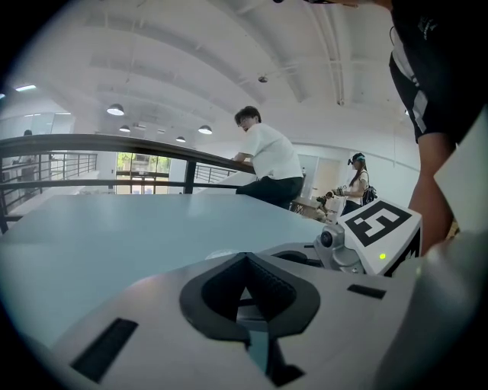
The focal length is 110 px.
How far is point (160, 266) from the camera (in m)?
0.163
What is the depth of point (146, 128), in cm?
400.8
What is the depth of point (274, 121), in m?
3.360
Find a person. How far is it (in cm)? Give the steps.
Pixel: (267, 156)
Edges: (235, 156), (298, 158)
Apparent size = sqrt((298 - 235)**2 + (158 - 156)**2) = 63 px
True size ~ 56.9 cm
Depth = focal length * true size / apparent size = 110 * 56.9 / 63 = 99.3 cm
